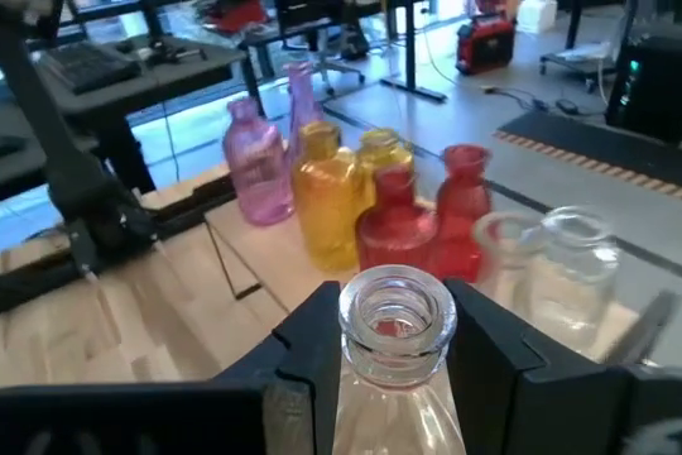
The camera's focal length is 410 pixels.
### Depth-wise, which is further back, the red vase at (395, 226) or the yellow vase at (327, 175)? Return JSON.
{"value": "yellow vase"}

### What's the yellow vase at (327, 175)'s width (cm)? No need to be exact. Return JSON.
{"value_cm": 6}

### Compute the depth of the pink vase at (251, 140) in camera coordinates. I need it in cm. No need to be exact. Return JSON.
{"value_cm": 40}

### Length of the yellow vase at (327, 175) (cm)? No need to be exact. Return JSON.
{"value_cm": 13}

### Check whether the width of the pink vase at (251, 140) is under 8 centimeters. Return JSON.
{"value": true}

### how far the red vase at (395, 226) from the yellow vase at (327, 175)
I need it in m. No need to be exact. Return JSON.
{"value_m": 0.09}

